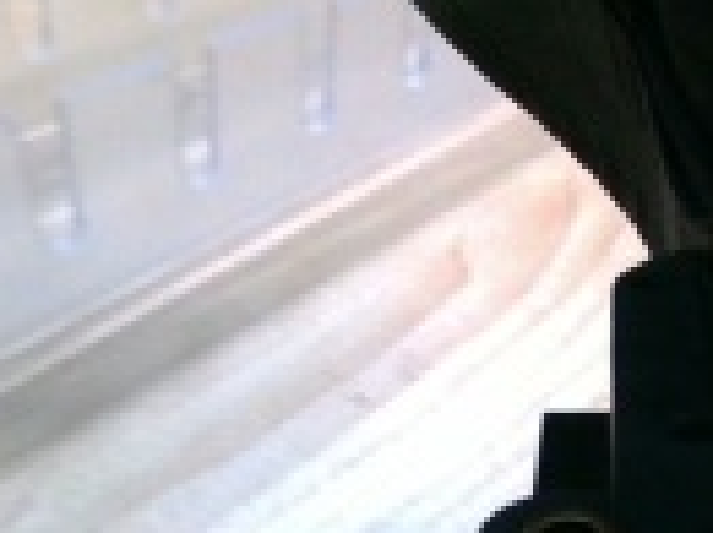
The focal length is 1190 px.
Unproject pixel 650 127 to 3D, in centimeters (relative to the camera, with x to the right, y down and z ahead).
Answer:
(2.7, -1.3, 10.6)

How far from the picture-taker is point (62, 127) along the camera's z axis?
26.9 centimetres

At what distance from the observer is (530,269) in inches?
13.32

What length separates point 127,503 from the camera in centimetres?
26.8

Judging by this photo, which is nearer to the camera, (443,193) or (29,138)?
(29,138)

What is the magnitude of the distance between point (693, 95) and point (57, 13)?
0.912ft

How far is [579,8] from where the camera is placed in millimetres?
108

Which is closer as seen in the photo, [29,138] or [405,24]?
[29,138]

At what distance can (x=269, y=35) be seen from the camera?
298mm

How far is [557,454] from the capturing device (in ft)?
0.298

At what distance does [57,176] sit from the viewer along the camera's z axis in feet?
0.923

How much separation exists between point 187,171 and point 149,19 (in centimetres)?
8.0

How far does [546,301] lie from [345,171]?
0.071m

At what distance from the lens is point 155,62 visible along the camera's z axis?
0.908 ft

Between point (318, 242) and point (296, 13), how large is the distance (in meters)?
0.065

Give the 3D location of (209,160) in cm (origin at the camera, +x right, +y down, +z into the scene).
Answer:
(-3.4, -2.6, 30.9)

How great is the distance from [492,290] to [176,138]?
0.094m

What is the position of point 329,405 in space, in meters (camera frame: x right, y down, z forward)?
(-0.005, 0.034, 0.293)

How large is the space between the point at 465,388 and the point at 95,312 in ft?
0.301

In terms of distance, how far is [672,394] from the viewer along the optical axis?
82 mm
